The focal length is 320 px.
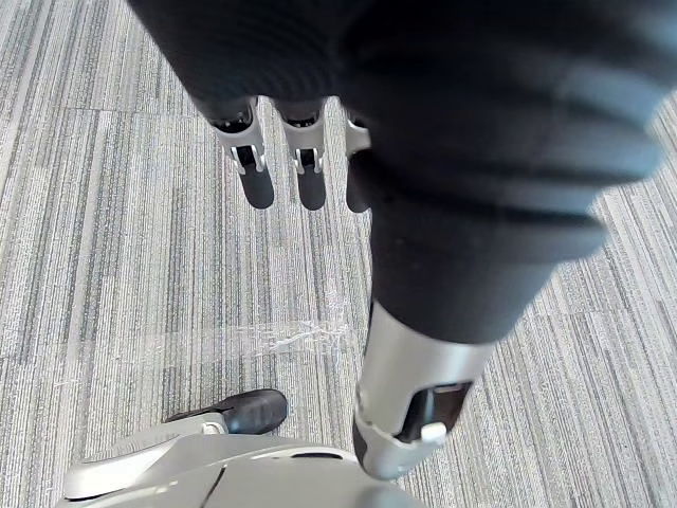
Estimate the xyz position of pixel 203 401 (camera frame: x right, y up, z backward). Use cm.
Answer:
(-23.5, -22.6, -52.4)

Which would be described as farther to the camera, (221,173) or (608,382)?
(608,382)

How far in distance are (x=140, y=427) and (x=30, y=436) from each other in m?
0.146

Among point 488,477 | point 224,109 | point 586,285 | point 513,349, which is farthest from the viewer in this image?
point 586,285

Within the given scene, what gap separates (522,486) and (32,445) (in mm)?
821

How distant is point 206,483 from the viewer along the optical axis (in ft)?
0.593

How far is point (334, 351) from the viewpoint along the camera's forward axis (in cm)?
60.2

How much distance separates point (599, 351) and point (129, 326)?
100.0 centimetres

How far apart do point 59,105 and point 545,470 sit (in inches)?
46.48

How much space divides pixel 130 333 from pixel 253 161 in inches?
20.33

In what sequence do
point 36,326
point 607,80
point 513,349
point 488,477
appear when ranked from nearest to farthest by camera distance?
point 607,80 → point 36,326 → point 488,477 → point 513,349

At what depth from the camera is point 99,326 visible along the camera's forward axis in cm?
52.0

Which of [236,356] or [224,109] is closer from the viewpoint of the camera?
[224,109]

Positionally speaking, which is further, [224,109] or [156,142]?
[156,142]

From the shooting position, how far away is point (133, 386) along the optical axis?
19.99 inches

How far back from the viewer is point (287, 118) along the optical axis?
0.424 feet

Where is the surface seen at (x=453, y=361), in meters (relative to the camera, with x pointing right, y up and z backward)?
(0.020, -0.019, -0.061)

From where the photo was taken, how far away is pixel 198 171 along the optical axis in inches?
25.35

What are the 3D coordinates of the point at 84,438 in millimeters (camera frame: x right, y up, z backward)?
(-392, -261, -475)

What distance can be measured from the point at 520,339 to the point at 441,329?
2.541 ft

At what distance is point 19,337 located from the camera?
0.489 m

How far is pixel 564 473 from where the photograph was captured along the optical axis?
646 mm

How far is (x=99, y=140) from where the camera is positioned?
611 millimetres
